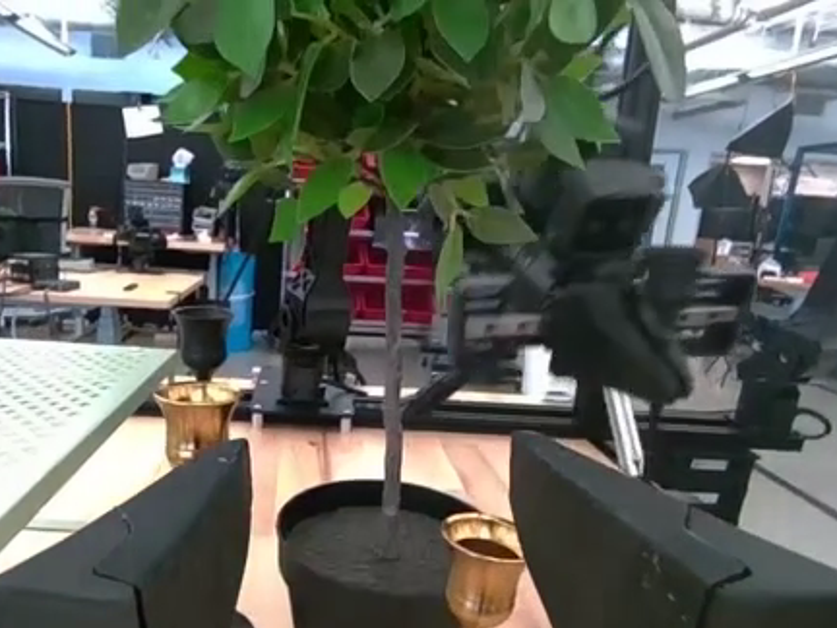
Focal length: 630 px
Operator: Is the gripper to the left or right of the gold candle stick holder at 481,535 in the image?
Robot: left
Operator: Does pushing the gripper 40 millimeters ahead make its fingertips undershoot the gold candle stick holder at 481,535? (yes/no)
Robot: yes
